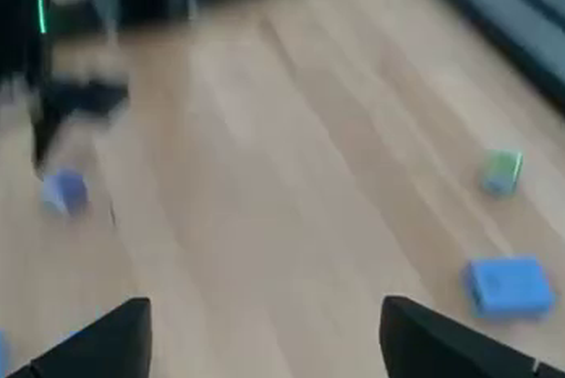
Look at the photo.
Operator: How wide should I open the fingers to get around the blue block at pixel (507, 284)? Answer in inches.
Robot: 2.4
